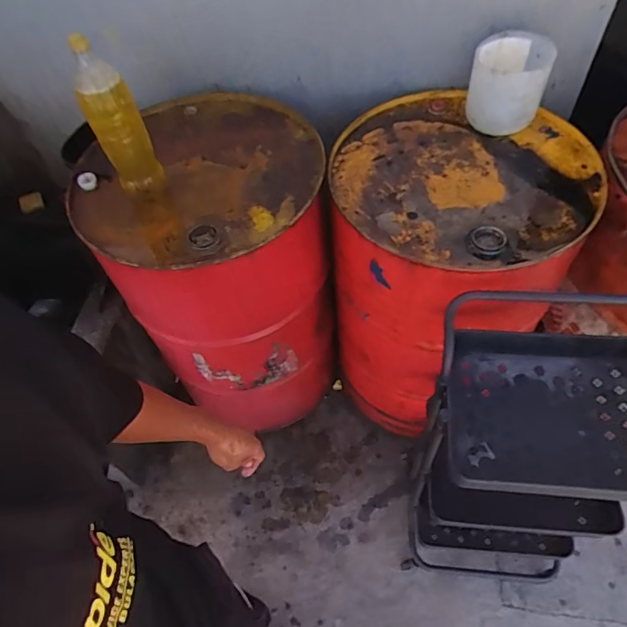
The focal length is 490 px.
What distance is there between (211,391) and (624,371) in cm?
98.6

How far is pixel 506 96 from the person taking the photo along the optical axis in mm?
1008

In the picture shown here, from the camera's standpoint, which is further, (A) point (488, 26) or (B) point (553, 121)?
(A) point (488, 26)

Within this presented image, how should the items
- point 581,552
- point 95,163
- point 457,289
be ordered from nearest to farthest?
point 457,289 → point 95,163 → point 581,552

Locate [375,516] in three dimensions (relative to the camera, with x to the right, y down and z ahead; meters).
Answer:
(0.184, 0.599, 1.432)

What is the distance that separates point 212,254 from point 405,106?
0.601m

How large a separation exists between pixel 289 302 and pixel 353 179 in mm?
296

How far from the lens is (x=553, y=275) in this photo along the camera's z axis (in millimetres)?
940

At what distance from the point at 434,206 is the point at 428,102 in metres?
0.326

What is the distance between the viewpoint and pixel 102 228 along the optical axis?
3.268 ft

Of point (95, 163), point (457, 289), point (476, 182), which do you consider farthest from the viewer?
point (95, 163)

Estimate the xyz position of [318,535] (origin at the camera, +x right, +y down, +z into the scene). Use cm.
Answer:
(1.4, 65.1, 142.3)

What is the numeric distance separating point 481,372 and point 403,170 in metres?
0.448

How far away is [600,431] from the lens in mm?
861

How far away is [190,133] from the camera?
1.179m

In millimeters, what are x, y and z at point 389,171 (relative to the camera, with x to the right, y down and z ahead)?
(162, -303, 1034)

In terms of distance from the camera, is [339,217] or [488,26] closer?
[339,217]

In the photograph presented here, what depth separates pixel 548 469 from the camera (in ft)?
2.767

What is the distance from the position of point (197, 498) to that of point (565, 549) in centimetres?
102.7

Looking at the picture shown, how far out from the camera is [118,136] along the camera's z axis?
89.8 centimetres

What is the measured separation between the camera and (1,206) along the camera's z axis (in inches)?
65.82

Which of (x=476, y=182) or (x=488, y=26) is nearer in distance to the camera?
(x=476, y=182)

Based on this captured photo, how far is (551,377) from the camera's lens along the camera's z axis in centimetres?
92.6
